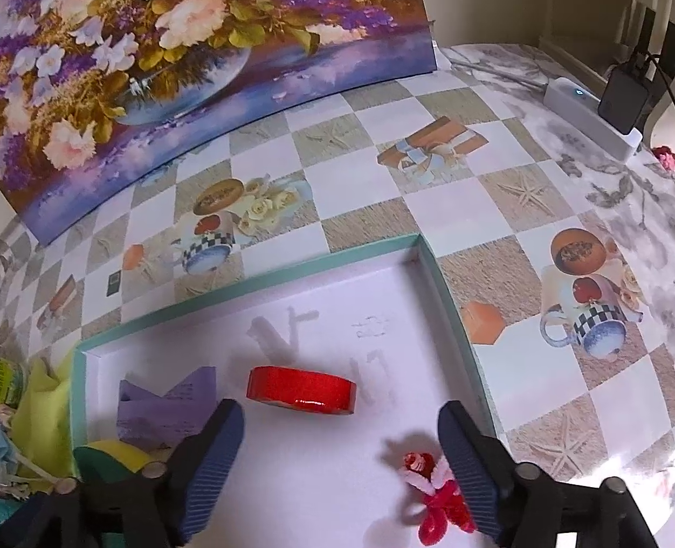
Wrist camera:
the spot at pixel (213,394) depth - 179 millimetres
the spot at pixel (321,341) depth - 205 millimetres
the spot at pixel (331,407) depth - 145 millimetres
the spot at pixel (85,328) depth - 259 millimetres
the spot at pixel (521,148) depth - 254 millimetres
